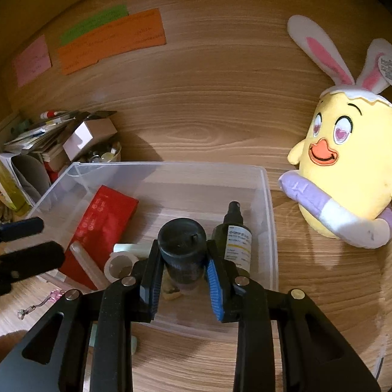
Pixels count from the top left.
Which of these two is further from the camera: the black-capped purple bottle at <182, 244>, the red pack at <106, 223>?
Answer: The red pack.
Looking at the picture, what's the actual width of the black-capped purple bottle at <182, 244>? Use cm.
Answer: Approximately 2.5 cm.
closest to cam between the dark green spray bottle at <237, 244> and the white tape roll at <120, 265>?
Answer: The dark green spray bottle is closer to the camera.
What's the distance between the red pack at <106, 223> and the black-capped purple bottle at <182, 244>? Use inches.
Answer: Somewhere around 5.6 in.
